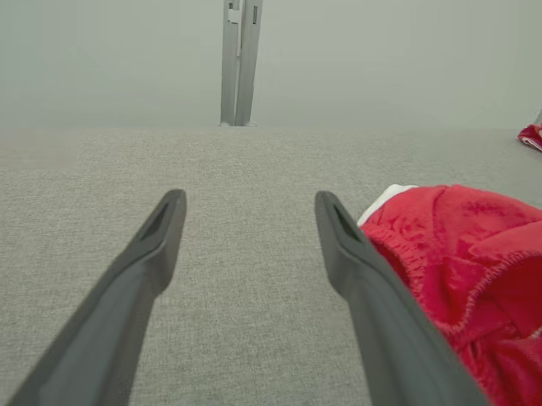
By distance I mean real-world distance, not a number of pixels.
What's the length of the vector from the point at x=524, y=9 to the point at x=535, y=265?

950 mm.

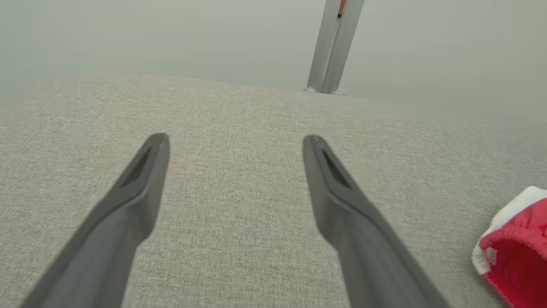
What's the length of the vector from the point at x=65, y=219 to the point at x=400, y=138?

338 mm.

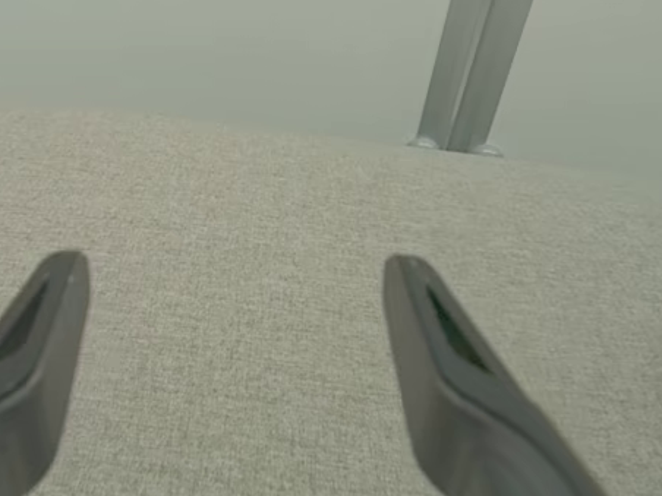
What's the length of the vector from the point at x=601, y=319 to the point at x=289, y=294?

132 mm.

